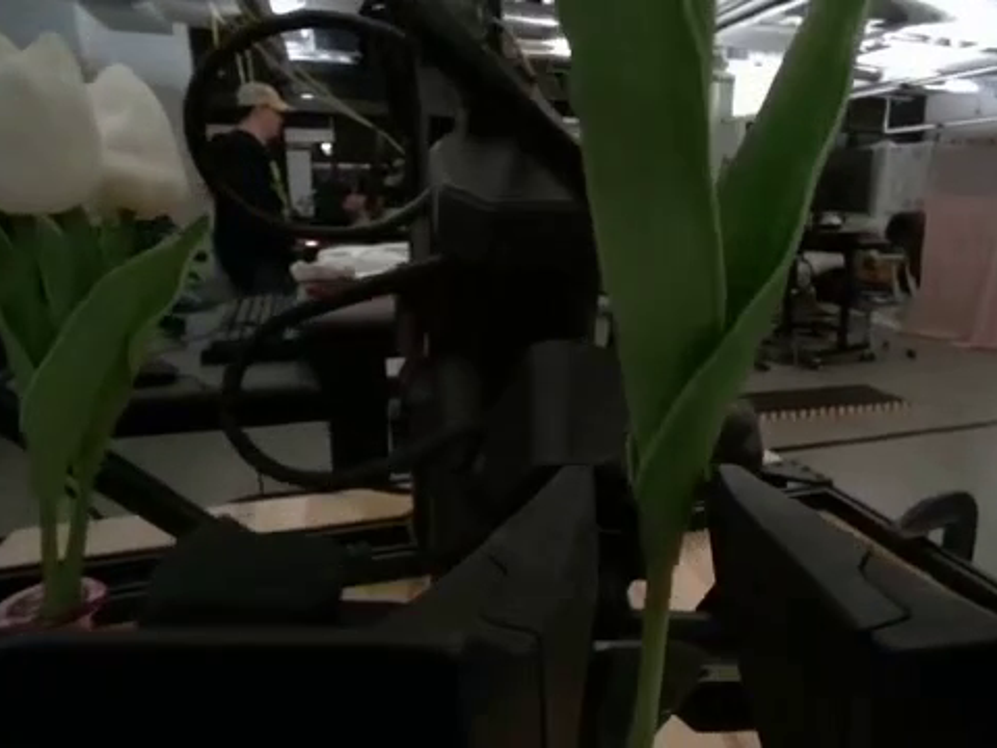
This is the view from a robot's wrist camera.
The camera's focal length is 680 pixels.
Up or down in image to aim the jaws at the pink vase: Down.
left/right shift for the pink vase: Left: 8.5 inches.
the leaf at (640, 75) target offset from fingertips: Left: 0.2 inches; up: 2.4 inches; forward: 0.0 inches.
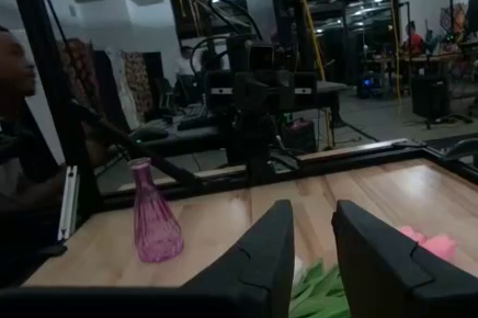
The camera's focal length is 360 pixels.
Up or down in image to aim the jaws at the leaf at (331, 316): Down.
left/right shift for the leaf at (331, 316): Right: 1.3 inches.
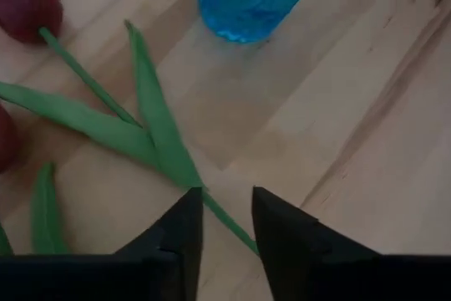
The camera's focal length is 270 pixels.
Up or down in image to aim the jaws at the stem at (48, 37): Up.
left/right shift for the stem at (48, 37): Left: 3.7 inches.
